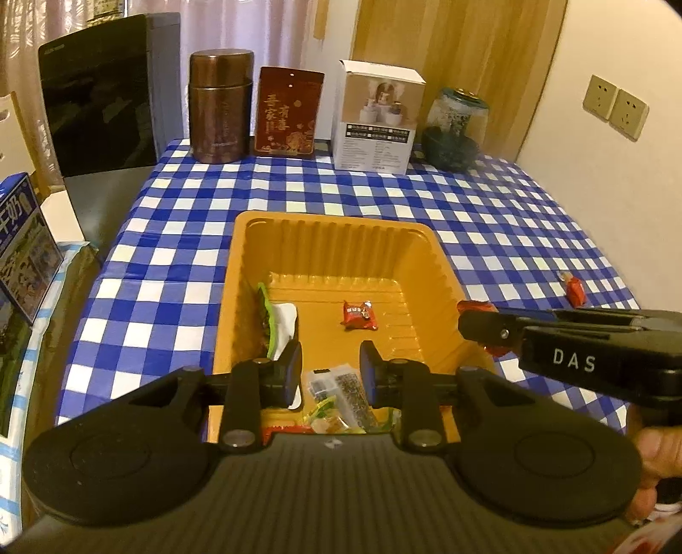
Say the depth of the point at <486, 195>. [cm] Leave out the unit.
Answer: 57.2
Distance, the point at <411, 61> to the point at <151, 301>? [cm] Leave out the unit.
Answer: 63.0
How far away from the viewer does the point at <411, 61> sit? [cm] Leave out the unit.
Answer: 53.6
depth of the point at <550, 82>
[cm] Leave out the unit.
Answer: 56.0
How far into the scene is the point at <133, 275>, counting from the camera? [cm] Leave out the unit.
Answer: 31.6
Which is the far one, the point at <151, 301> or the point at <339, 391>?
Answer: point at <151, 301>
